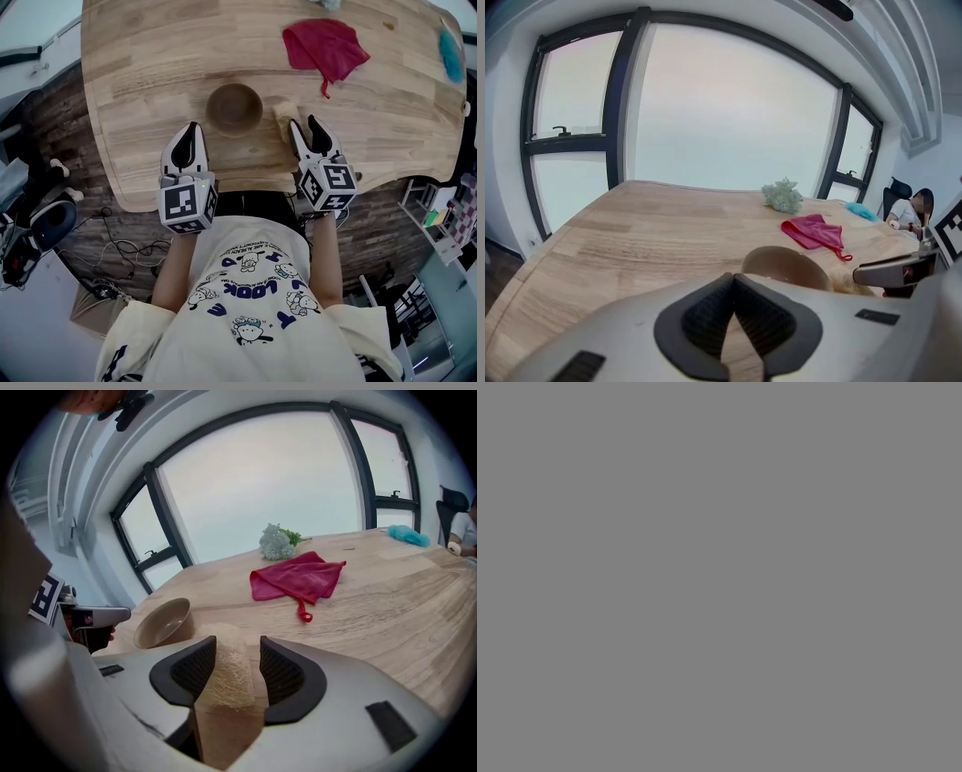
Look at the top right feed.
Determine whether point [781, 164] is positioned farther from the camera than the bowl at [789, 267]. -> Yes.
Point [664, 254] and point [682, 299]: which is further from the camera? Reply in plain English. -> Point [664, 254], I'd say.
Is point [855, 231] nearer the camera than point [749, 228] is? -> No.
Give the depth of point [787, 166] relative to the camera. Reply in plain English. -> I'd say 102.0 cm.
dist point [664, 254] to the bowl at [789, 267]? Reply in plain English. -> ~19.0 cm
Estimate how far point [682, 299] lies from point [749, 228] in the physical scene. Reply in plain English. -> I get 27.1 cm.
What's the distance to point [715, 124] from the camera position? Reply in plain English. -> It's about 81.6 cm away.
